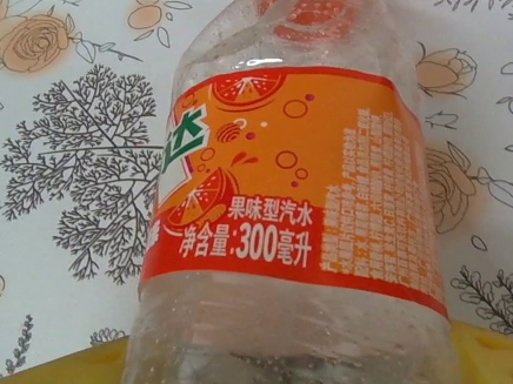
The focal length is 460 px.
Work out how far the orange label is from the camera's viewpoint. A rough figure will do.
=> 7 centimeters
Determine the physical width of the orange label. A rough figure will do.
=> 5 centimeters
